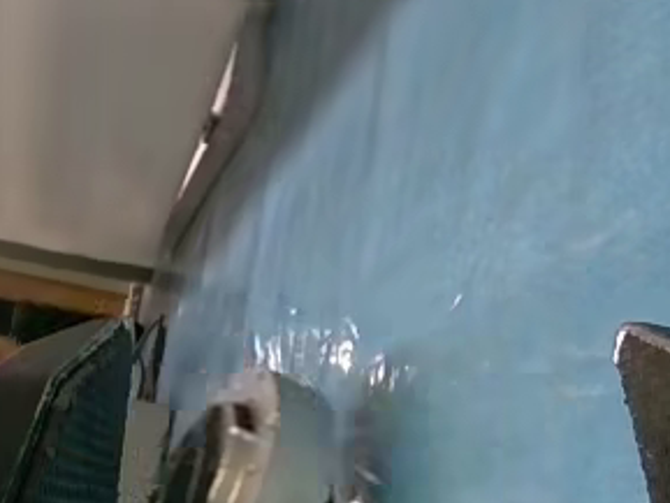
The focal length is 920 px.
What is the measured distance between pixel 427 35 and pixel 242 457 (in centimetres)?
21.0

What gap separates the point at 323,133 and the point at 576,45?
1.014 feet

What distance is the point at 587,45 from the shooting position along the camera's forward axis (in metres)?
0.27

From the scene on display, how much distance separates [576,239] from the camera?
247 mm

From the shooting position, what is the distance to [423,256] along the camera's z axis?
1.152 feet

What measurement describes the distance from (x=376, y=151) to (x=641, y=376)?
13.73 inches

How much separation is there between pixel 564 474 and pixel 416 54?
9.67 inches

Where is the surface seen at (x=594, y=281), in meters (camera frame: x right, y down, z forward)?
(0.065, 0.008, 0.233)

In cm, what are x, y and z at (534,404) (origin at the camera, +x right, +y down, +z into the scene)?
(5.3, 4.1, 24.6)

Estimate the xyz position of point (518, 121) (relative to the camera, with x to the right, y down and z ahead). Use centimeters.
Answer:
(5.8, -4.1, 29.8)

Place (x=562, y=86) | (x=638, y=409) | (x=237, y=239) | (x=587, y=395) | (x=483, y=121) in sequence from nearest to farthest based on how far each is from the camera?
(x=638, y=409)
(x=587, y=395)
(x=562, y=86)
(x=483, y=121)
(x=237, y=239)

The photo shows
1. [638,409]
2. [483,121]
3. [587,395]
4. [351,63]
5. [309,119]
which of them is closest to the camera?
[638,409]

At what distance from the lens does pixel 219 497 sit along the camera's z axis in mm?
291

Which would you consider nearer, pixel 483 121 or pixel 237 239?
pixel 483 121

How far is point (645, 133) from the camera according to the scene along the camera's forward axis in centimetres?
22.7

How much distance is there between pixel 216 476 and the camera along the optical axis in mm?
297

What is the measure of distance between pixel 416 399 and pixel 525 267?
0.08m

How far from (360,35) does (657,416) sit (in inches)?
17.95

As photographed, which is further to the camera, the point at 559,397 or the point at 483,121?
the point at 483,121

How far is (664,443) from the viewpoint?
0.10m

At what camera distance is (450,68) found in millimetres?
372

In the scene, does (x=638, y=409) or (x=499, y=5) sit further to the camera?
(x=499, y=5)

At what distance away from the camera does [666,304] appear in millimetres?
203
